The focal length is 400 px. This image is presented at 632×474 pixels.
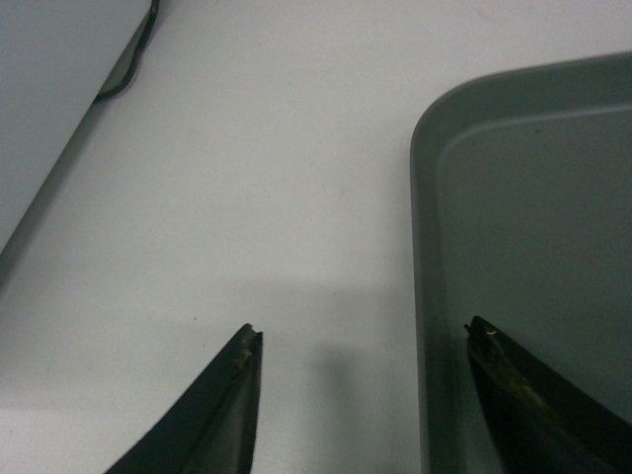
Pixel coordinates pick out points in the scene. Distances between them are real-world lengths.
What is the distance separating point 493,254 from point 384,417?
0.059 meters

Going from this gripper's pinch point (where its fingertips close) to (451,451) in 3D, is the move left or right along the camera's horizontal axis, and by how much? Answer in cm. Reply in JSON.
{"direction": "right", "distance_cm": 2.3}

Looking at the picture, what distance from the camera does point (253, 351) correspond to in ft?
0.307

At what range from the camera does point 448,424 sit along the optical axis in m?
0.101

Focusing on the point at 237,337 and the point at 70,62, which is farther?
the point at 70,62

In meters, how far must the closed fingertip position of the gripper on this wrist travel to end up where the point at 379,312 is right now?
0.030

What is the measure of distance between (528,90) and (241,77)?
14.8 cm

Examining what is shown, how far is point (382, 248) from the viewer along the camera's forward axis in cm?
14.1

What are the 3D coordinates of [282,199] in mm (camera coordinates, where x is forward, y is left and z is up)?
(165, 17, 19)

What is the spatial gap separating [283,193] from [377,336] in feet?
0.243

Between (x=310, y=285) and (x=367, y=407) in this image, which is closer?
(x=367, y=407)

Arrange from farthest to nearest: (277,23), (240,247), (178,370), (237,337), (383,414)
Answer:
(277,23) > (240,247) > (178,370) > (383,414) > (237,337)

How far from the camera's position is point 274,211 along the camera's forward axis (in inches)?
6.42

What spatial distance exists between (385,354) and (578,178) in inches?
3.37

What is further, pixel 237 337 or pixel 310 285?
pixel 310 285

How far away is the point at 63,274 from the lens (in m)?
0.174

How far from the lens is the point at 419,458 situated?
10.1cm

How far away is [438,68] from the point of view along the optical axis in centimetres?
18.4

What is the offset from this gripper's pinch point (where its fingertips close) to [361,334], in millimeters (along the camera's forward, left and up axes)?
(27, -3, -6)

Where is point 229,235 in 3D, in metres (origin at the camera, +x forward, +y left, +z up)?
(0.162, 0.039, 0.004)

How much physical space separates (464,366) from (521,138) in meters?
0.086

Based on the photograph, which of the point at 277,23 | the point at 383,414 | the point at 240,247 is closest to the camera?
the point at 383,414

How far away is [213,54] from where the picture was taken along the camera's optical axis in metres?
0.242

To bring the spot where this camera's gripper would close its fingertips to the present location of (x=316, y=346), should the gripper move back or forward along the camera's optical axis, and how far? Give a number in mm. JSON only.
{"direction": "forward", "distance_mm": 29}

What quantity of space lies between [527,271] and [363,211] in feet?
0.199

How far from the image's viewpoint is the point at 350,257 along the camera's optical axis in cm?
14.3

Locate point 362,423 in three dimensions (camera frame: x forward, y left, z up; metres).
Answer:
(0.113, -0.011, -0.051)
